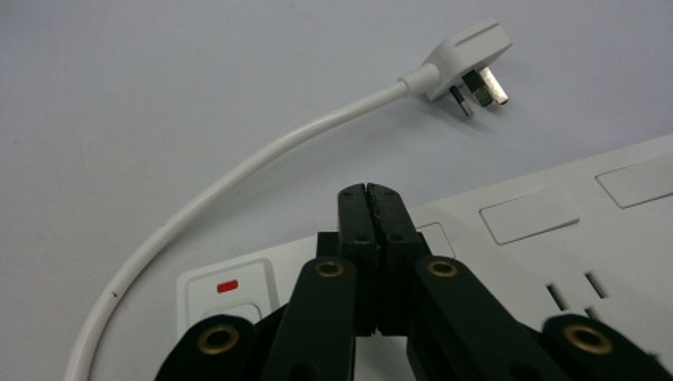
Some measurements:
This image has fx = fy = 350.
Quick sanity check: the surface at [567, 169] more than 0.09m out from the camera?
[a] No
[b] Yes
[b]
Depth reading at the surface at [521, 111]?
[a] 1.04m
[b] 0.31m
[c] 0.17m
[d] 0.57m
[c]
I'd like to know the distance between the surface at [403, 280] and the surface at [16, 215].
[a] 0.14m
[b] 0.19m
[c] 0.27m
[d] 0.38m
[b]
